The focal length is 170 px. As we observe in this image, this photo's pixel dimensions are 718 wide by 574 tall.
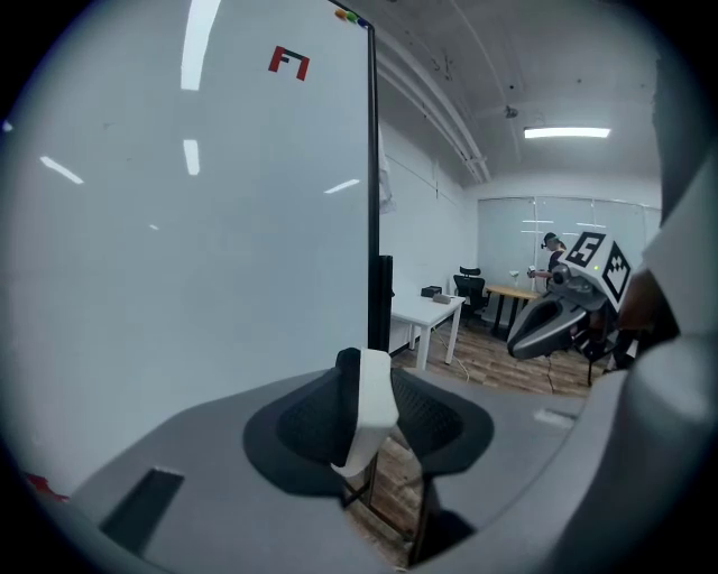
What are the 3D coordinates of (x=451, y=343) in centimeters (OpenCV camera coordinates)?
(100.3, 63.5, 172.2)

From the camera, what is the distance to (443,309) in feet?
4.213

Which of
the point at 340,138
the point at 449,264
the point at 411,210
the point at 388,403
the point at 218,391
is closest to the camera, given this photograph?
the point at 388,403

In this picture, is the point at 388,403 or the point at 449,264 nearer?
the point at 388,403

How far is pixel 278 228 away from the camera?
143 millimetres

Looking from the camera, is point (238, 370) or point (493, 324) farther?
point (493, 324)

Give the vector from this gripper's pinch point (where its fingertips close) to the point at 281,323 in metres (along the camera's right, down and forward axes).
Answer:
(-0.088, -0.017, 0.047)

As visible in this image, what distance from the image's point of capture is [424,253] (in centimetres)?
205.8

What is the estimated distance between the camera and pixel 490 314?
2724 millimetres

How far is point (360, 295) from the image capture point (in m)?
0.227

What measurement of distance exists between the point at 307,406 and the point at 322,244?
151 millimetres

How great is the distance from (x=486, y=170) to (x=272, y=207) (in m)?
3.745

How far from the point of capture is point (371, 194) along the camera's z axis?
21.4cm

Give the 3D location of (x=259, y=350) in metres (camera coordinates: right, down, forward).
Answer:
(-0.099, 0.061, 0.144)

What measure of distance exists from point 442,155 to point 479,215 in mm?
1422

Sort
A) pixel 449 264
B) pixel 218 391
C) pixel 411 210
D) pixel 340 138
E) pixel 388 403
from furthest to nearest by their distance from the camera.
pixel 449 264
pixel 411 210
pixel 340 138
pixel 218 391
pixel 388 403

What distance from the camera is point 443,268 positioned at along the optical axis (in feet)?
8.166

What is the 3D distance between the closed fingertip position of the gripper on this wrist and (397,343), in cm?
197.7

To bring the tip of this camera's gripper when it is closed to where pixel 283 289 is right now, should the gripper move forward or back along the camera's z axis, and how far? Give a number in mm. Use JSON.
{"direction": "forward", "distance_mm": 45}

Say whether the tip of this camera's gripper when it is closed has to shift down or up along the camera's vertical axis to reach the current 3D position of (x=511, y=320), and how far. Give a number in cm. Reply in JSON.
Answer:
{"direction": "down", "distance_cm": 47.6}

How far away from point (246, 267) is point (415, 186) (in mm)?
2177

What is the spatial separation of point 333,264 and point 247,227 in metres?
0.097

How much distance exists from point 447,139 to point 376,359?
9.052 feet

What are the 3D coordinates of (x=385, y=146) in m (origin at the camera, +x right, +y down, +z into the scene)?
(0.235, -1.428, 1.414)

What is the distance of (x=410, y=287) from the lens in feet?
6.335

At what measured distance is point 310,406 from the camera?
0.219 ft

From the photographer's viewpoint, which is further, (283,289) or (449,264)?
(449,264)
